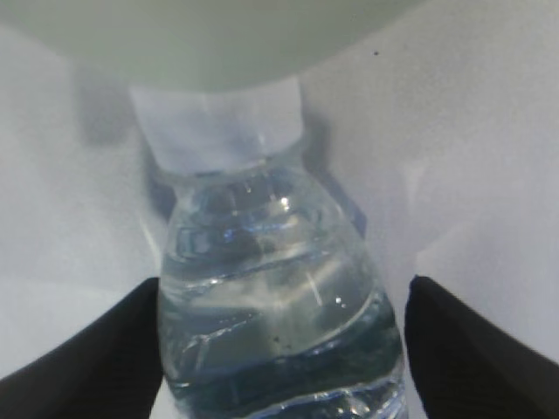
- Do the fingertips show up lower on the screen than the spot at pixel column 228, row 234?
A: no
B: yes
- B
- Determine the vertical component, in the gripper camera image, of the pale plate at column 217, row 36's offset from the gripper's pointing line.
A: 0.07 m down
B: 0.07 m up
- B
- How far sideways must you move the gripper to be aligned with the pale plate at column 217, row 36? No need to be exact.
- 0.02 m to the left
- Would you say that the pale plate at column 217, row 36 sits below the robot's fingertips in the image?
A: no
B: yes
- A
